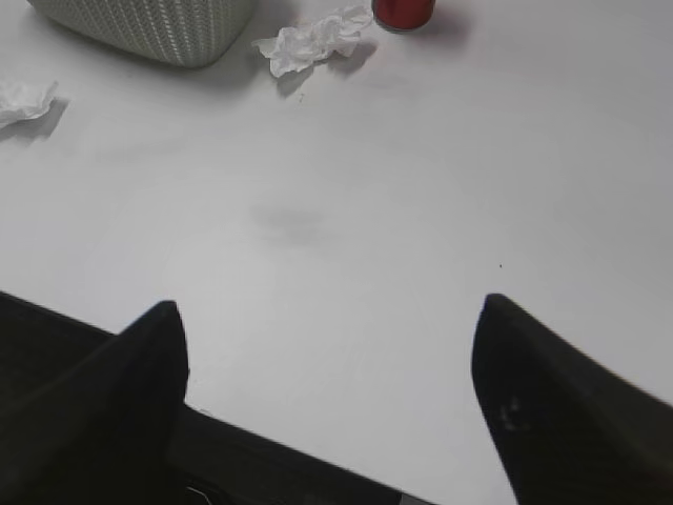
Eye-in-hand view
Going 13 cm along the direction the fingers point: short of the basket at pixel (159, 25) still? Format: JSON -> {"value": true}
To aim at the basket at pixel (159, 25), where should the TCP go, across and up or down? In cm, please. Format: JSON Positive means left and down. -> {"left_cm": 11.9, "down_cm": -5.4}
